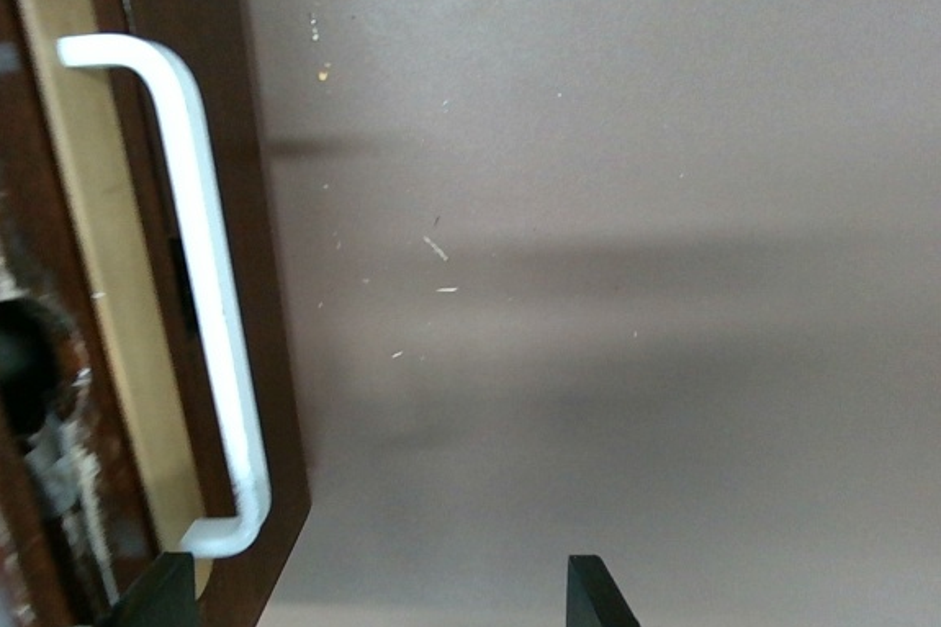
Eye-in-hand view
Whether the white handle is to the gripper's right. -> no
In the wrist-mounted camera's frame, is an up or a down shift needed to point at the white handle? Use a full sentence. -> In image space, the end effector points at the white handle after moving up.
How far past the fingertips, in the pointing direction, is the white handle? Use a full sentence. -> In the pointing direction, the distance still to close between the jaws and the white handle is 17 millimetres.
